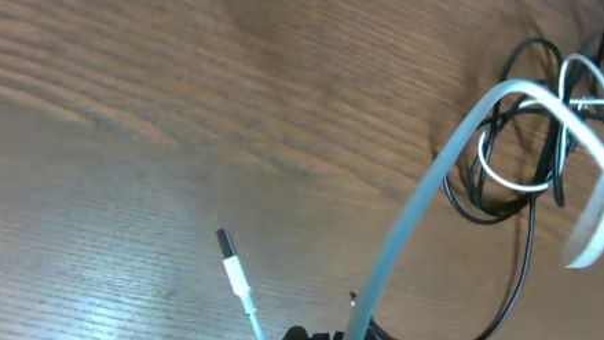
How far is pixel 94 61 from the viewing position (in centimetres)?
31.7

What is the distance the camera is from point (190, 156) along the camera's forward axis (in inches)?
13.15

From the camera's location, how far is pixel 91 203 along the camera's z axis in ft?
1.057

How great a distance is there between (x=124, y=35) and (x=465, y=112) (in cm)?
27.2

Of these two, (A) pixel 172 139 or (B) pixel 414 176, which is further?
(B) pixel 414 176

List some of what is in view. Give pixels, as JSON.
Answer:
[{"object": "thin white cable", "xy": [383, 269]}]

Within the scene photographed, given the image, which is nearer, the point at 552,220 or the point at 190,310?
the point at 190,310

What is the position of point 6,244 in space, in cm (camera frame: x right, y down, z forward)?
(-20.0, 5.1, 31.2)

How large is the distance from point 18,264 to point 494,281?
383 mm

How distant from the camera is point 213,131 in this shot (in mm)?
336

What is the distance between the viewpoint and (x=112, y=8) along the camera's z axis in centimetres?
31.7

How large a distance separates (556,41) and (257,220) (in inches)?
12.18

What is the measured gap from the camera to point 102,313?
1.077ft

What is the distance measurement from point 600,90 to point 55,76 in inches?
17.92

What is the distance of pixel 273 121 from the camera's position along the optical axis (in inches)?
13.58

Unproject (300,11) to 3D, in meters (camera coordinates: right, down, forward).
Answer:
(0.000, -0.119, 0.344)

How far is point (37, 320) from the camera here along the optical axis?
319 millimetres
